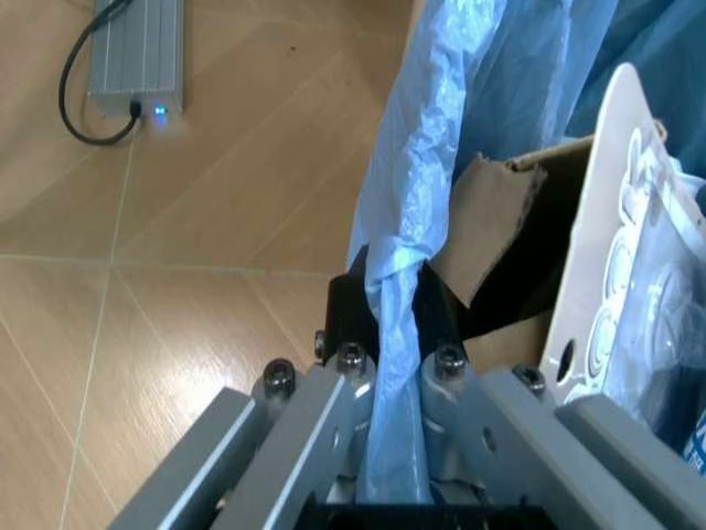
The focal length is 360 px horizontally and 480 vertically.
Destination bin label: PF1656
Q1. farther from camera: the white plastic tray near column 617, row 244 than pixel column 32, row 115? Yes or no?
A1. No

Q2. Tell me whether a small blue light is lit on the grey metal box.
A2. Yes, a small blue light is lit on it.

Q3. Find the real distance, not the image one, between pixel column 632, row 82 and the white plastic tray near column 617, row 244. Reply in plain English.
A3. roughly 2.6 centimeters

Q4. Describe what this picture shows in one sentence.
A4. A gripper holds a strip of translucent bluish plastic above a tan tiled floor, with torn cardboard and other plastic items on the right and a grey metal box with a black cable at the top left.

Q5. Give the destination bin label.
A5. PF1656

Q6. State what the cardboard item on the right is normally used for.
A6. Packing and holding goods

